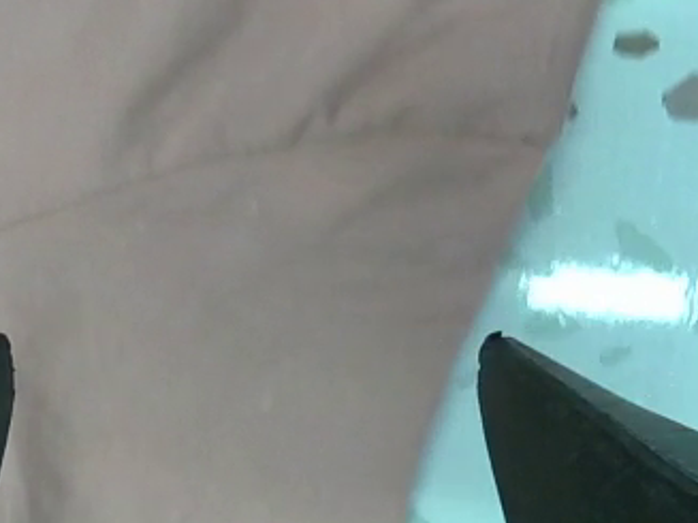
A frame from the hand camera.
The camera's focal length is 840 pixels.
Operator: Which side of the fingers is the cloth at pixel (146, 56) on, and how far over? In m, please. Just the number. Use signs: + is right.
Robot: -0.028
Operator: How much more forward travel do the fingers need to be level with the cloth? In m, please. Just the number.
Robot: 0.111
